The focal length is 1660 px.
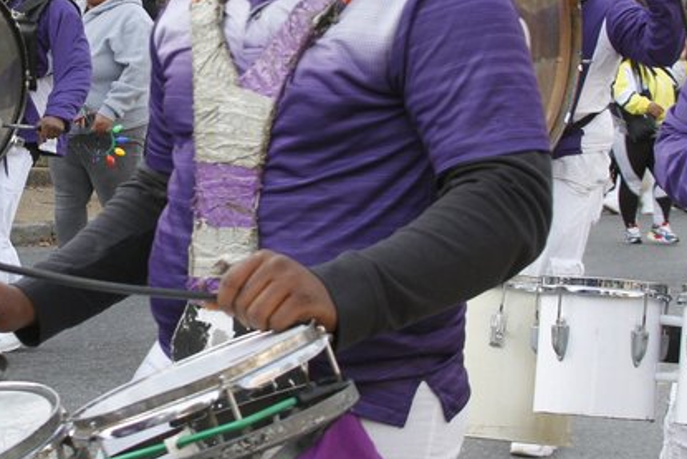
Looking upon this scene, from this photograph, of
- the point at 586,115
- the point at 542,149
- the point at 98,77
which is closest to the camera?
the point at 542,149

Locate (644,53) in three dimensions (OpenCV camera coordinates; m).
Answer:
(1.17, -0.69, 6.59)

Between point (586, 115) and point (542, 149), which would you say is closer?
point (542, 149)

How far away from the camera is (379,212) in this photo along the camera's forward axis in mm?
2571

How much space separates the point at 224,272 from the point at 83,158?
20.3ft

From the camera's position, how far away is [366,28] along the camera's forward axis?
2.51 metres

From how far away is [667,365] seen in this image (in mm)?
4292

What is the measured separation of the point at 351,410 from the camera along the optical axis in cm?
255

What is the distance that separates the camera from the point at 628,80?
506 inches

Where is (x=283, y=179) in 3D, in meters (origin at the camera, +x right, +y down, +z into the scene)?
(-0.09, -0.08, 2.58)

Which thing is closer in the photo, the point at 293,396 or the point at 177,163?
the point at 293,396

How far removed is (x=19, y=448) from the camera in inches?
81.1

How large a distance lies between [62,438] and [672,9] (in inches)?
173

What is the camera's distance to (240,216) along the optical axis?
261 centimetres

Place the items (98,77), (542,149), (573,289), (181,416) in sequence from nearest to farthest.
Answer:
(181,416) → (542,149) → (573,289) → (98,77)

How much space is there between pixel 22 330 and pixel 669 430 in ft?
6.35

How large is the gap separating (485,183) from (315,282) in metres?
0.31

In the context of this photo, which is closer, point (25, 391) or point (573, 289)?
point (25, 391)

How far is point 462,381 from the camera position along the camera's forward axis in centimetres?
277

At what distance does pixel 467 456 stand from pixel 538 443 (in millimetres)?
2155

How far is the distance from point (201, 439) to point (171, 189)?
79 centimetres

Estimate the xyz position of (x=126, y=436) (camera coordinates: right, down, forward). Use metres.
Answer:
(-0.28, 0.26, 2.12)

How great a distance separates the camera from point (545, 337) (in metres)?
4.36
